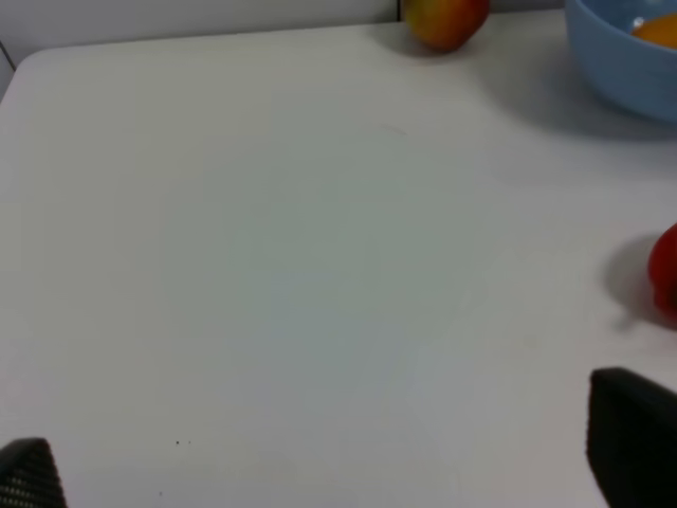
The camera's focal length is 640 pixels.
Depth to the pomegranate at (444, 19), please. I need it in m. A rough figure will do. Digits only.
0.55

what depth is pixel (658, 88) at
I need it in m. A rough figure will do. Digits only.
0.46

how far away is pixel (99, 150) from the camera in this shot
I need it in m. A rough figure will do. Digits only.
0.53

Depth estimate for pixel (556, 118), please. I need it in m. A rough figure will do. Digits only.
0.52

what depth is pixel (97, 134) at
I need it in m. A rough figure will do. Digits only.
0.54

